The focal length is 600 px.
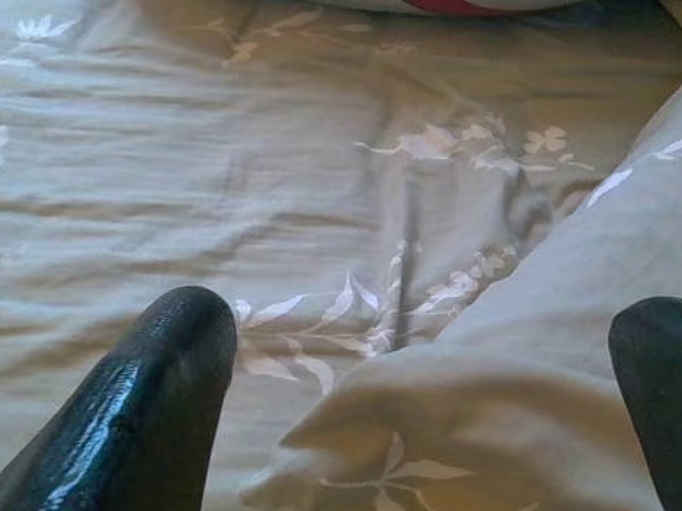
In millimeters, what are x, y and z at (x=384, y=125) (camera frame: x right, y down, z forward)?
(41, -121, 557)

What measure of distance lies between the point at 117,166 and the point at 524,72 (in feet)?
1.360

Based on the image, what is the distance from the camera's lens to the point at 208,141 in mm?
521

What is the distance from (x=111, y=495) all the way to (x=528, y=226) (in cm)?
46.3

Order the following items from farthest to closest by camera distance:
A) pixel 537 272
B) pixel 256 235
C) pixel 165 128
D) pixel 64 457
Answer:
pixel 165 128 → pixel 256 235 → pixel 537 272 → pixel 64 457

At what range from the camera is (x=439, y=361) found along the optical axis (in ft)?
0.924

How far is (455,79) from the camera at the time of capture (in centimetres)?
60.7

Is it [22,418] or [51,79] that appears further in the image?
[51,79]

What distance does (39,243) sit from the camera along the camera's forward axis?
434mm

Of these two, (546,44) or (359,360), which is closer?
(359,360)

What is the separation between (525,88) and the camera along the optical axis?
1.986ft

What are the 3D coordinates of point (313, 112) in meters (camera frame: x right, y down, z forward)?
(-0.025, -0.132, 0.559)

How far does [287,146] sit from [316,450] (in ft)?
0.976

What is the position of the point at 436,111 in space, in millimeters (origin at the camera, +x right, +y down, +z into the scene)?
(94, -140, 575)

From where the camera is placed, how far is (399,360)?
0.290 m

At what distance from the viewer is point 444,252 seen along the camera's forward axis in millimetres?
455

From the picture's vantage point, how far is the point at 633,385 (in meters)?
0.092

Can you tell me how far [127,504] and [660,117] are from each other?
565 millimetres

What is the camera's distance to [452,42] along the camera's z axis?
641mm

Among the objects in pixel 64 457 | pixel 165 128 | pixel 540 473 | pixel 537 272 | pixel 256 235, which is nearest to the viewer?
pixel 64 457

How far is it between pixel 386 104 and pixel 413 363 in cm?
35.3

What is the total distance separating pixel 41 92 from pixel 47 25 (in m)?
0.106

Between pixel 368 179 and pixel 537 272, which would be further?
pixel 368 179
